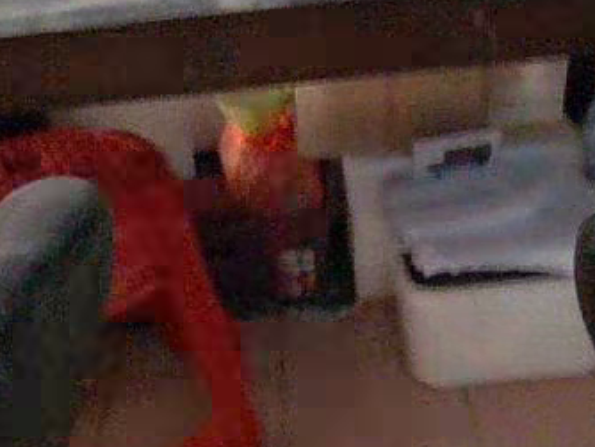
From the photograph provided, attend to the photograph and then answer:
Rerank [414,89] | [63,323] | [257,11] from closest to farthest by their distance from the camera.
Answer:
[63,323]
[257,11]
[414,89]

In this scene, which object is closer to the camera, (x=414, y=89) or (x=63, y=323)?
(x=63, y=323)

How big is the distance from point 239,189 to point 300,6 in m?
0.713

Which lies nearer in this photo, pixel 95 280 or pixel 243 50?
pixel 95 280

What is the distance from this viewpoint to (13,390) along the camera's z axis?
0.228 ft

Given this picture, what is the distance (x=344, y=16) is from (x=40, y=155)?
19.60 inches

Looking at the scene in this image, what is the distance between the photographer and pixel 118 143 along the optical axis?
89.6 centimetres

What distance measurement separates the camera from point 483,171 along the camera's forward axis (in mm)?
1113

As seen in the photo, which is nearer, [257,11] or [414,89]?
[257,11]

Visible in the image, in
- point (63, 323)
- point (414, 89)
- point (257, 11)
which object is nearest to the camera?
point (63, 323)

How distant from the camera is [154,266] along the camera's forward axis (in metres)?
0.822

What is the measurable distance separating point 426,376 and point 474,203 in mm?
284

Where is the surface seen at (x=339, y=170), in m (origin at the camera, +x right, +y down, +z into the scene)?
(0.069, -0.089, 1.196)

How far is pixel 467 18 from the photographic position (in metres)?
0.564

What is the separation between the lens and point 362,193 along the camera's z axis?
117.1 cm

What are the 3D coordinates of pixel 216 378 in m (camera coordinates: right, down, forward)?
(-0.104, 0.197, 0.943)

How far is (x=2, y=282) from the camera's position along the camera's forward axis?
0.074 m

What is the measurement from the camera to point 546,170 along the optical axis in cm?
109.1

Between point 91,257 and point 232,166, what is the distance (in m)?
1.139

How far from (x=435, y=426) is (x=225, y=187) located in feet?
1.693

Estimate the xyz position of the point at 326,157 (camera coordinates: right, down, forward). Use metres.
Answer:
(0.048, -0.107, 1.169)

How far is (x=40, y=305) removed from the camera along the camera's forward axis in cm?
7.5

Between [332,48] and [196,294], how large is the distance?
1.350ft
